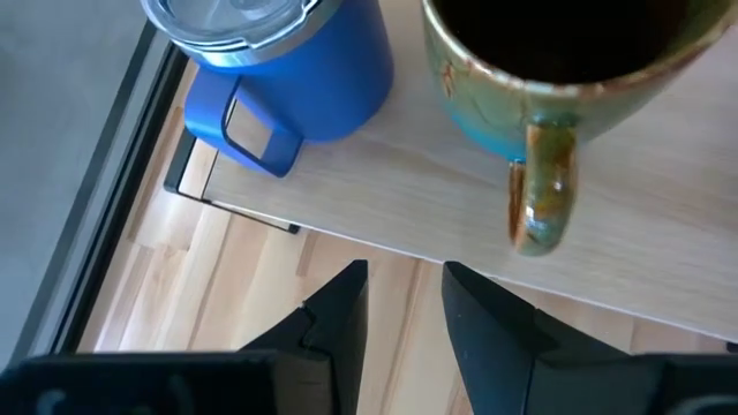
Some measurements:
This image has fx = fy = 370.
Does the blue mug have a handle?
Yes, the blue mug has a handle.
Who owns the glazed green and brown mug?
I can't tell from the photo who owns that mug.
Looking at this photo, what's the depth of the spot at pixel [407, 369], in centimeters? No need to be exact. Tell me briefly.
It's roughly 36 cm from the lens.
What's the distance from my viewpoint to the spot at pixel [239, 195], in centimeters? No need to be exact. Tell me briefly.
I'd estimate 26 cm.
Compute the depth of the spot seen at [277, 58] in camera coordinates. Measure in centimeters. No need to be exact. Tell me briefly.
It's roughly 16 cm from the lens.
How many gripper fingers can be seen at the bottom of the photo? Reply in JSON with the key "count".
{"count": 2}
